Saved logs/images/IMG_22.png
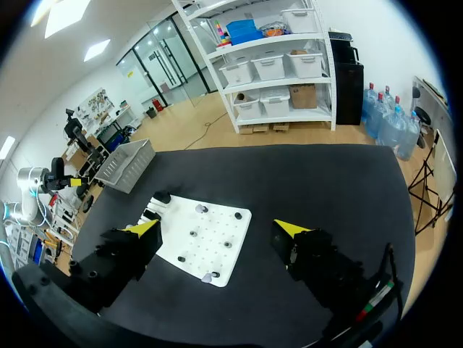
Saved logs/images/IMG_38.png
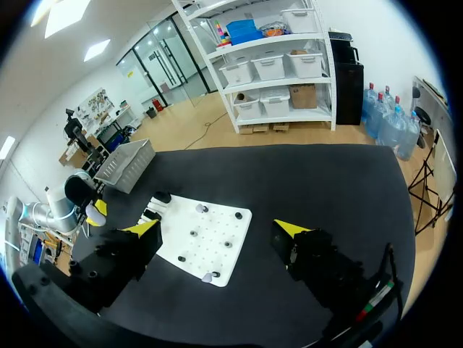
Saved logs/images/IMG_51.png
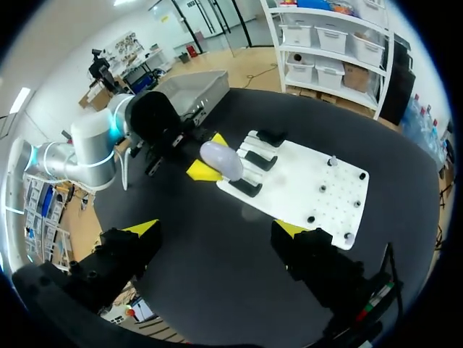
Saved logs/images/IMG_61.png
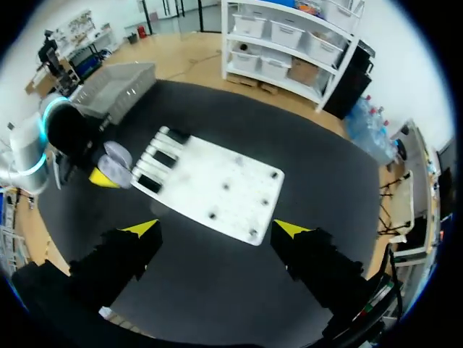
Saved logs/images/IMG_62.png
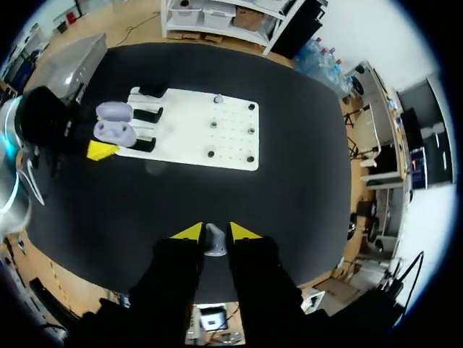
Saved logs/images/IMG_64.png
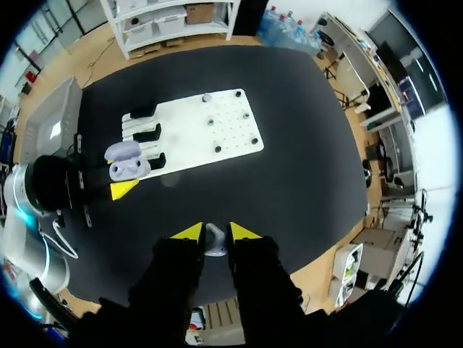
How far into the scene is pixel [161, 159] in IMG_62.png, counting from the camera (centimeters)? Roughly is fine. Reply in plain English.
Approximately 27 cm.
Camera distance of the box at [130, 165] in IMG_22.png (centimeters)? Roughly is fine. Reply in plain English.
Estimated at 50 cm.
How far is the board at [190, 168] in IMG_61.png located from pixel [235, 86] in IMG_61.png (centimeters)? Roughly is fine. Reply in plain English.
Straight line: 151 cm.
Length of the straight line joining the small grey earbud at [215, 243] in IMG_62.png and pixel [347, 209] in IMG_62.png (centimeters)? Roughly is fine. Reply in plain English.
Approximately 50 cm.
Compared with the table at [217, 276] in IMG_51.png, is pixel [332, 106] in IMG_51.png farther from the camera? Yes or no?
Yes.
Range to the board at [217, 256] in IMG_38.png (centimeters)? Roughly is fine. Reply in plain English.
Estimated at 25 cm.
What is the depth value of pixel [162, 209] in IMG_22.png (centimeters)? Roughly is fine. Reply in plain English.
It's 38 cm away.
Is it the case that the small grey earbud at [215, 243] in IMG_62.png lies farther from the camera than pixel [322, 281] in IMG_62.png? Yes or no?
No.
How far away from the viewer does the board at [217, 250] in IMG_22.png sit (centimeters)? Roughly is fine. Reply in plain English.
Maybe 26 cm.
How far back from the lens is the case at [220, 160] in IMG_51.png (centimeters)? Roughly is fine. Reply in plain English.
Estimated at 16 cm.
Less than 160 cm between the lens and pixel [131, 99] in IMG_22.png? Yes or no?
No.
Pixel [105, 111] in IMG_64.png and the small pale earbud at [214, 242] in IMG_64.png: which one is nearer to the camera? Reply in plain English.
The small pale earbud at [214, 242] in IMG_64.png sits closer.
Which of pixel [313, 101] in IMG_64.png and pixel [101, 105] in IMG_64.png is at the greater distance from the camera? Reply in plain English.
Pixel [313, 101] in IMG_64.png lies farther out.
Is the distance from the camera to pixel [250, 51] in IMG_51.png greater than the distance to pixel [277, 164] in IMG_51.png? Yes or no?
Yes.
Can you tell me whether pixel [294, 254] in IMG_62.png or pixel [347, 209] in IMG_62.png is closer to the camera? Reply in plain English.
Pixel [294, 254] in IMG_62.png is closer to the camera.
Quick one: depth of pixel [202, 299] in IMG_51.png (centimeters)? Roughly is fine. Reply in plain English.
The depth is 21 cm.
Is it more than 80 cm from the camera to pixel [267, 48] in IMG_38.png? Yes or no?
Yes.
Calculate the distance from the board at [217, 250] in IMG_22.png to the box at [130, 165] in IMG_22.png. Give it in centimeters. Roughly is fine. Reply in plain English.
roughly 45 cm
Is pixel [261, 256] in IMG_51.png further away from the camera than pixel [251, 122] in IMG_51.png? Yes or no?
No.
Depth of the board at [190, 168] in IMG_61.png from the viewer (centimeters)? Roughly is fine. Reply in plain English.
Roughly 30 cm from the viewpoint.
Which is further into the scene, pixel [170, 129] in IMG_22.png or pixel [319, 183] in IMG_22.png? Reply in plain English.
Probably pixel [170, 129] in IMG_22.png.
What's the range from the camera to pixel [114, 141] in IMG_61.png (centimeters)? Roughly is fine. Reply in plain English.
34 cm, roughly.
